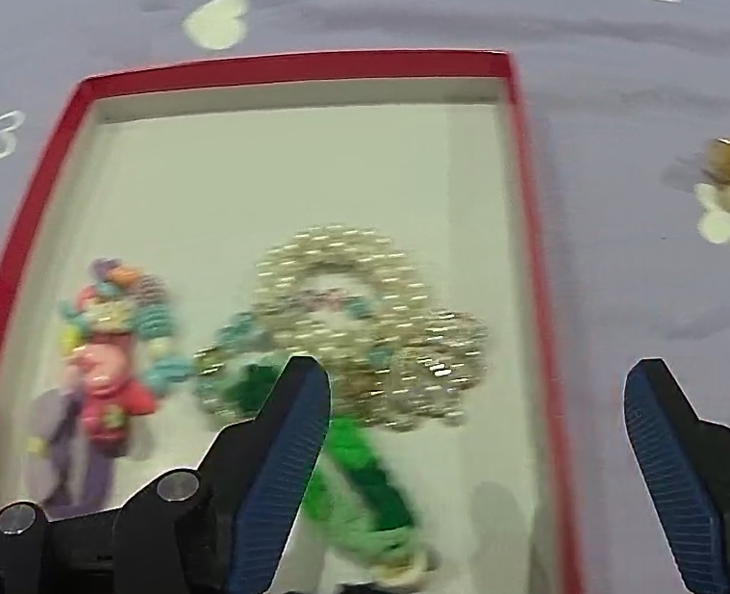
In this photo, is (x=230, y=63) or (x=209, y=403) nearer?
(x=209, y=403)

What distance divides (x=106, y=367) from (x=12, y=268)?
0.067 metres

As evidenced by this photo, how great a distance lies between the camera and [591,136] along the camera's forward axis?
0.246 meters

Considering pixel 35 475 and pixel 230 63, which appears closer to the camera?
pixel 35 475

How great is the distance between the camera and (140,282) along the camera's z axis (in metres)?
0.227

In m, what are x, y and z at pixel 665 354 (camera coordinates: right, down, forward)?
(0.109, 0.024, 0.199)

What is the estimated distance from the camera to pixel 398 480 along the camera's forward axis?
0.616 feet

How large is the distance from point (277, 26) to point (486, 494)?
250 millimetres

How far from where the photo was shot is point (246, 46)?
293 mm

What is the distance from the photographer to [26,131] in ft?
0.872

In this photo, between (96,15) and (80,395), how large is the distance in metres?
0.224

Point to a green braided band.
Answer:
[361,480]

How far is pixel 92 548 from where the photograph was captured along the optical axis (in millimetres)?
76

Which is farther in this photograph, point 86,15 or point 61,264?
point 86,15

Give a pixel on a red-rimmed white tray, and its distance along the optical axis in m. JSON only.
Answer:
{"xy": [524, 201], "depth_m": 0.208}

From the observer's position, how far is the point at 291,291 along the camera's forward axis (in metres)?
0.216

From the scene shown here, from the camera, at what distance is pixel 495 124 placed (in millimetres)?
253

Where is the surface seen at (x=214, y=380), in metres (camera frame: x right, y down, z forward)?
(-0.054, 0.030, 0.207)

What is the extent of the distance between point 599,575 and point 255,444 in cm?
13.3
